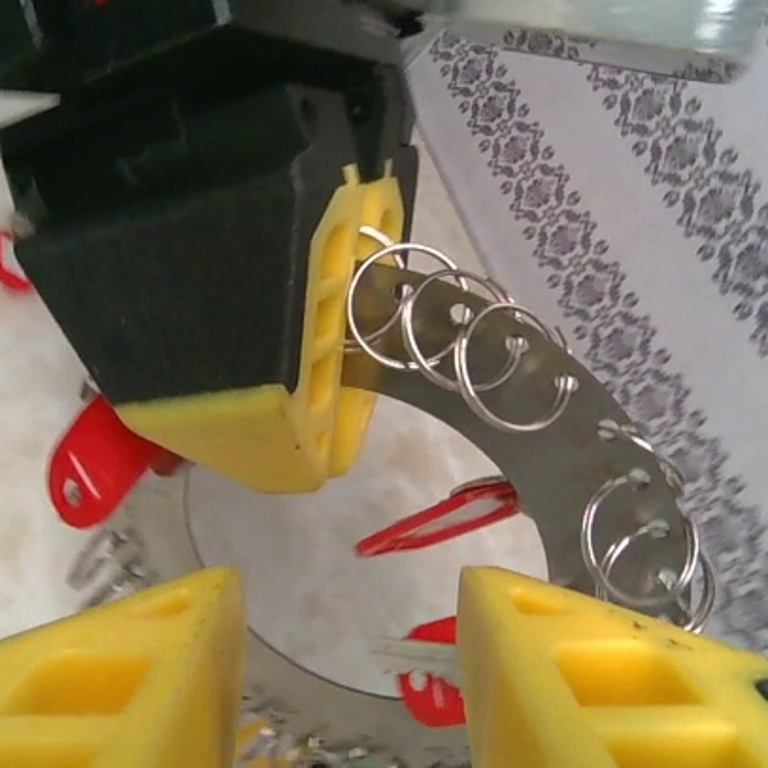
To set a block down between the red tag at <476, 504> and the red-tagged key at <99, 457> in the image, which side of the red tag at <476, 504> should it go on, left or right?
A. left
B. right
A

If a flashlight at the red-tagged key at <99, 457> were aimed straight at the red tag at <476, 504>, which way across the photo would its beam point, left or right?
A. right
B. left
A

